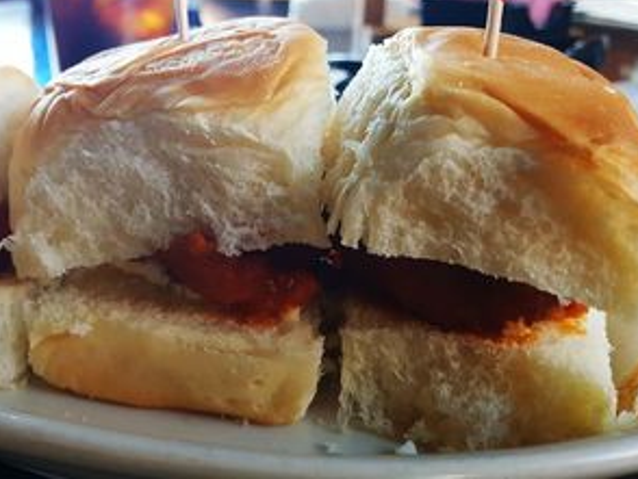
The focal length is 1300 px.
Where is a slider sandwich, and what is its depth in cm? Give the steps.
Pixel: (493, 241)
Endpoints: (476, 33), (506, 445)
Size in pixels = sqrt((506 - 476)**2 + (445 - 33)**2) = 413 px
True size ~ 7.5 cm
Distance = focal length * true size / size in pixels = 1300 * 7.5 / 413 = 23.6 cm
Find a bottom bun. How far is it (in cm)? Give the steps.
Pixel: (170, 350)
Endpoints: (29, 319), (317, 380)
Size in pixels = sqrt((317 - 29)**2 + (380 - 319)**2) = 294 px
True size ~ 5.8 cm
Distance = focal length * true size / size in pixels = 1300 * 5.8 / 294 = 25.6 cm
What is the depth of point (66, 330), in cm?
26.1
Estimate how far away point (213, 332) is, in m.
0.255
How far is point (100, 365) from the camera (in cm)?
25.8
